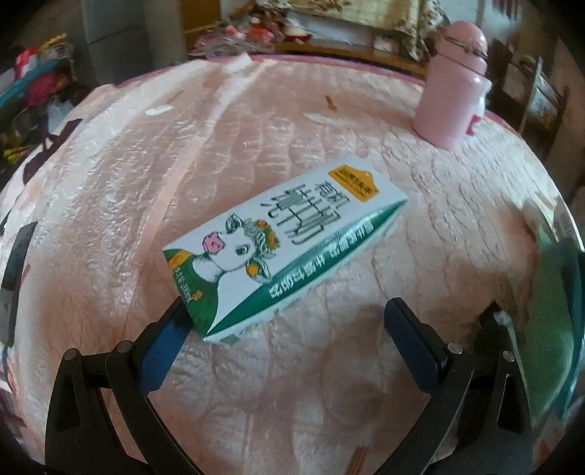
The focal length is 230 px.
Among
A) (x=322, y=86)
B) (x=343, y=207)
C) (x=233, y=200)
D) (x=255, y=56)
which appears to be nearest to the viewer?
(x=343, y=207)

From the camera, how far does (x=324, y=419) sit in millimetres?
83

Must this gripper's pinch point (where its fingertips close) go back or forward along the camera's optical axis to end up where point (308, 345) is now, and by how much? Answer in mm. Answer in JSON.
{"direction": "back", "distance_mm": 26}

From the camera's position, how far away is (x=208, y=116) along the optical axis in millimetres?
223

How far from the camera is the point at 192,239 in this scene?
9.4 centimetres

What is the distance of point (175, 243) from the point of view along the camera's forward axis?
9.5 centimetres

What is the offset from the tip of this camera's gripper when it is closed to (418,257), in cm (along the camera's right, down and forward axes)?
(8.6, -2.2, 0.2)

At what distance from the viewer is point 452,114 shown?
17.1cm

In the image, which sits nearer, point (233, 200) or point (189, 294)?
point (189, 294)

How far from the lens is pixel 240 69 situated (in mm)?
336

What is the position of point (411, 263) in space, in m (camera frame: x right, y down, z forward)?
(0.078, 0.016, 0.130)

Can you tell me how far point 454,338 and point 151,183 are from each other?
254 millimetres

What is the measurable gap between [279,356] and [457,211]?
181 mm

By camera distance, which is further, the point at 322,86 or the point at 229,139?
the point at 322,86

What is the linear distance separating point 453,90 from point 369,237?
0.21m

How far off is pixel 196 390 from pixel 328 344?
7.2cm

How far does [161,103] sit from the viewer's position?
274 millimetres

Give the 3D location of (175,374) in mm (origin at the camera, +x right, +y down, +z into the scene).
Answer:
(-60, 71, 91)

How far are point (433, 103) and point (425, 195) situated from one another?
122mm

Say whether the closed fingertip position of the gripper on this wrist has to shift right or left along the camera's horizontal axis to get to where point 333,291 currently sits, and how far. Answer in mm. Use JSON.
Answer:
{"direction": "right", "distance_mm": 24}

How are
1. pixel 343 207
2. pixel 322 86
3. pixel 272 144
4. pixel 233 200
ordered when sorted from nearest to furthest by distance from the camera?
pixel 343 207 < pixel 233 200 < pixel 272 144 < pixel 322 86

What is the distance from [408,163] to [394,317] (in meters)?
0.16

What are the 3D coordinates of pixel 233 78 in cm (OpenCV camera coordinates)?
(-8.9, -25.4, 28.3)

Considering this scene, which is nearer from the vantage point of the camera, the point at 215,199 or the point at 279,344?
the point at 279,344

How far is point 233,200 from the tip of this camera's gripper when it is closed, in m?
0.08

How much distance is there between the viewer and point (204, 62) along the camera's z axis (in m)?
0.41

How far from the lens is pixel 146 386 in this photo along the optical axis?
5.4 cm
